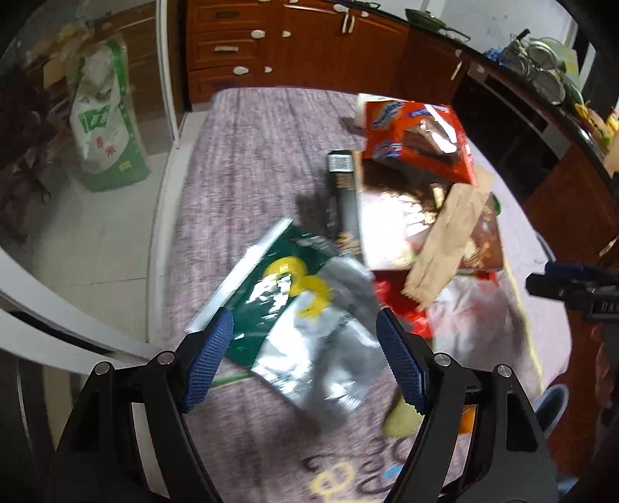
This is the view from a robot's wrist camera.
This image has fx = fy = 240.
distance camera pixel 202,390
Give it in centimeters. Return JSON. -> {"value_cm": 7.0}
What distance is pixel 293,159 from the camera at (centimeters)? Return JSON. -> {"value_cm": 26.3}
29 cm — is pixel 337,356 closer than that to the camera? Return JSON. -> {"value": true}
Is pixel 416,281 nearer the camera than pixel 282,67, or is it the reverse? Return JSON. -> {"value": "pixel 416,281"}
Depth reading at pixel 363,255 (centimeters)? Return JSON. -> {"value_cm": 16.9}
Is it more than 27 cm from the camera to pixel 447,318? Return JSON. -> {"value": false}
